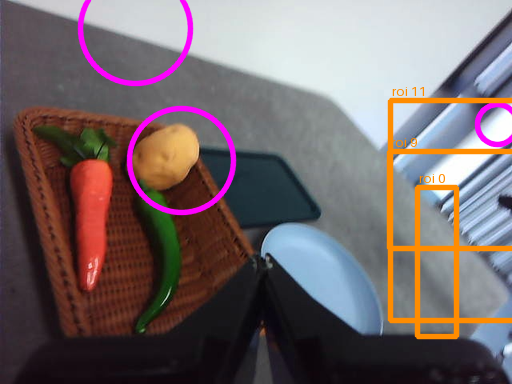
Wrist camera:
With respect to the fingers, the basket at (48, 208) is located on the left.
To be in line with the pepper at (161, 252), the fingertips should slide 103 millimeters to the left.
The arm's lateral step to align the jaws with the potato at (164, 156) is 113 millimeters to the left.
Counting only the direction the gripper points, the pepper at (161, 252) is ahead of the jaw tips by 219 millimeters.
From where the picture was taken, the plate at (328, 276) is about 544 millimeters away.
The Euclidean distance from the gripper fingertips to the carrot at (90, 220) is 271 millimeters.
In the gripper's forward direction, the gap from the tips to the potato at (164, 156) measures 298 millimeters.
